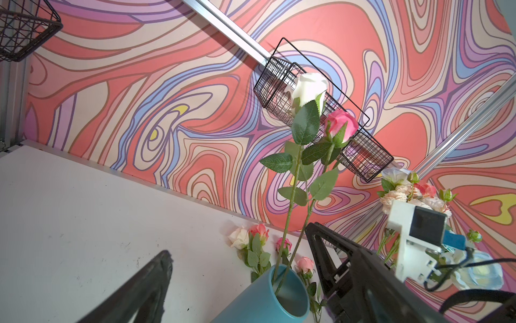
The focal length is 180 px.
Sweeping right in the camera image, does the gripper travel toward or away from the green stem near (300, 151)? Toward.
Which of the green stem near (300, 151) or the blue vase near (257, 306) would a wiper moving downward from the image's top border reach sooner? The green stem.
